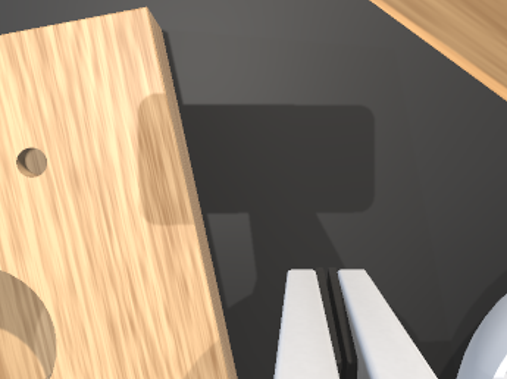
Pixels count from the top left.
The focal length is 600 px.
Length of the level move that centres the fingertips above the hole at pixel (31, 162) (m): 0.068 m
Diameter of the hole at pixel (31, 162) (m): 0.008 m
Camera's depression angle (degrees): 82 deg
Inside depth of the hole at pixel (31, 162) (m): 0.008 m
